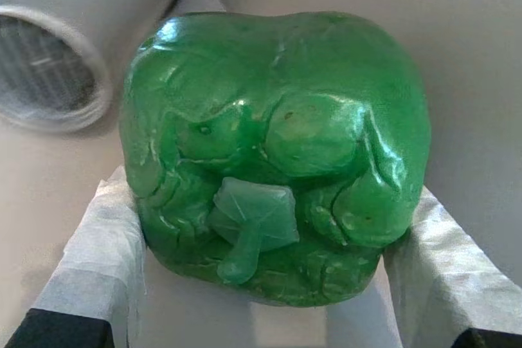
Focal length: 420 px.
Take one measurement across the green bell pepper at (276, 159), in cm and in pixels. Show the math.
True size: about 6.4 cm
Edges: (124, 158), (426, 160)
Apparent size = sqrt((426 - 124)^2 + (160 - 158)^2) = 302 px
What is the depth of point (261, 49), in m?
0.082
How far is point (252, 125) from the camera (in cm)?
8.0
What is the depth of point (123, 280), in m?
0.078
